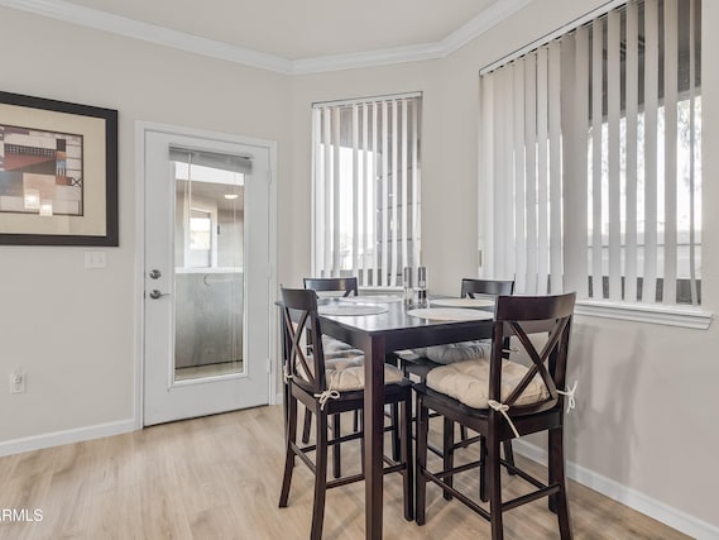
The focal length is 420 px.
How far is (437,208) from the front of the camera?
3.13 metres

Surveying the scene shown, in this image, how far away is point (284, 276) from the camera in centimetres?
330

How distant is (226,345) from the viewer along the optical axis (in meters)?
3.08

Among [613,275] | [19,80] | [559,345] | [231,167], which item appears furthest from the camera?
[231,167]

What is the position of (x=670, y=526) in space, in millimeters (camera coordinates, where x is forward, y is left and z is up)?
(1743, -1287, -1063)

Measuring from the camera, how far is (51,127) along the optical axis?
2484 millimetres

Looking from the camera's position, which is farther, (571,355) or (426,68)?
(426,68)

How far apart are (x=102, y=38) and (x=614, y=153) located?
3.05 meters

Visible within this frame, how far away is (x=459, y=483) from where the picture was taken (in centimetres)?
209

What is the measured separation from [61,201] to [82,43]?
1.00m

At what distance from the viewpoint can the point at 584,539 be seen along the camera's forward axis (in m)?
1.67

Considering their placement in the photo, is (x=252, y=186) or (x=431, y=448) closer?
(x=431, y=448)

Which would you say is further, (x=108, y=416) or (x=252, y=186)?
(x=252, y=186)

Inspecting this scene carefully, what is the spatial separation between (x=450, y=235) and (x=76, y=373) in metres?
2.62

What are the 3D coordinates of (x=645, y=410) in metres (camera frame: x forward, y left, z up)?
(1.85, -1.25, -0.62)

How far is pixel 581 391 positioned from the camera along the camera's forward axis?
212 centimetres

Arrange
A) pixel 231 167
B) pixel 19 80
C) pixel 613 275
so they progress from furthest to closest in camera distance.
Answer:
pixel 231 167, pixel 19 80, pixel 613 275

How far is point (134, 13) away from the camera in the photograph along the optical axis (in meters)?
2.61

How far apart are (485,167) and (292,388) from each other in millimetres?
1918

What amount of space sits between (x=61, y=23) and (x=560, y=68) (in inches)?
115

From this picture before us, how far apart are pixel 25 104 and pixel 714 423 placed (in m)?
3.74

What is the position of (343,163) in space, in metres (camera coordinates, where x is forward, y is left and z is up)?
(3.32, 0.13, 0.84)

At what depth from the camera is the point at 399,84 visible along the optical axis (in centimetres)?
318
